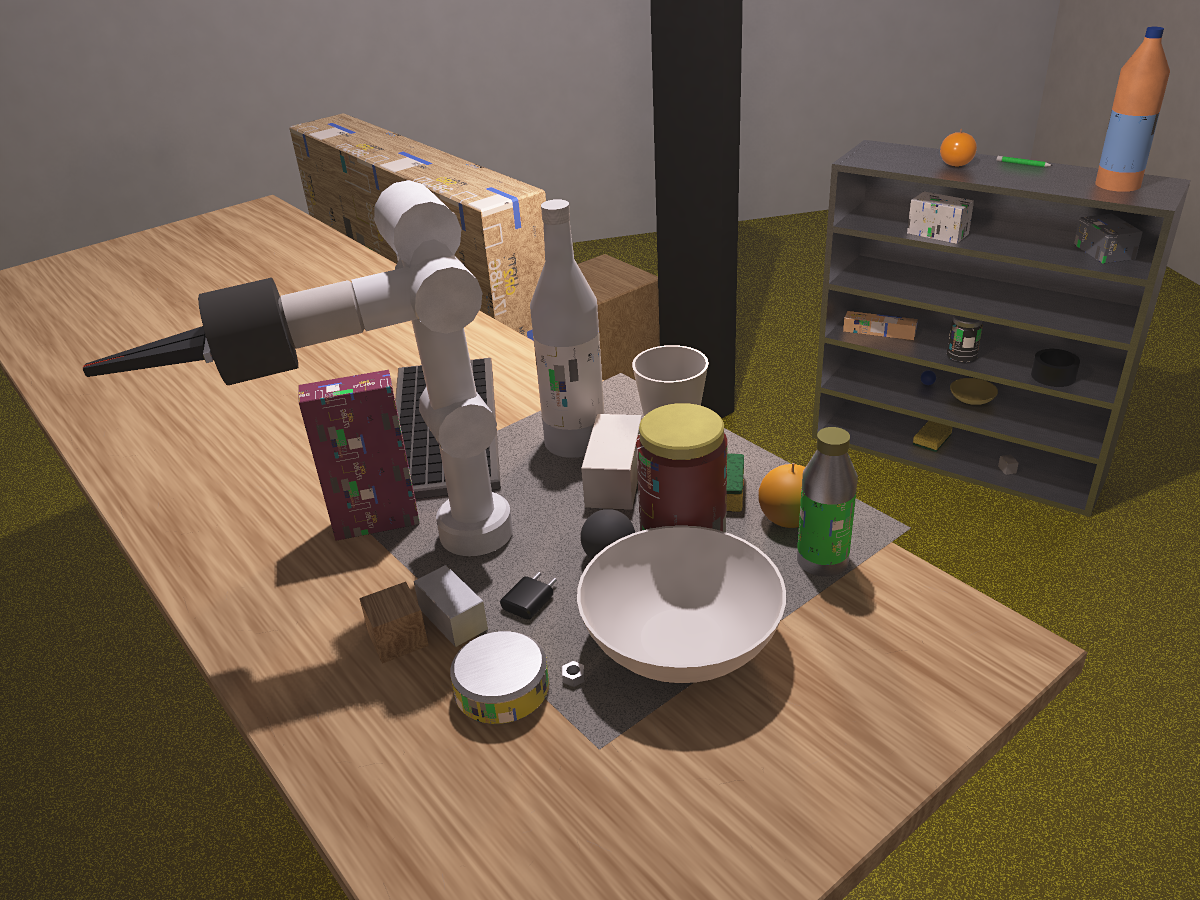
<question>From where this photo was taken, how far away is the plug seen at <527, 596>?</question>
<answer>approx. 96.4 cm</answer>
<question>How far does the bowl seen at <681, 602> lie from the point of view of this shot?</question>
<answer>approx. 95.8 cm</answer>
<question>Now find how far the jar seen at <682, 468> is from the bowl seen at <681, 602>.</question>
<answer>approx. 13.3 cm</answer>
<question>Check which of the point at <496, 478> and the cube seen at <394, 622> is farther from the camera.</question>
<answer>the point at <496, 478></answer>
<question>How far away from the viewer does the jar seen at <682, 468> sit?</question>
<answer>approx. 93.2 cm</answer>
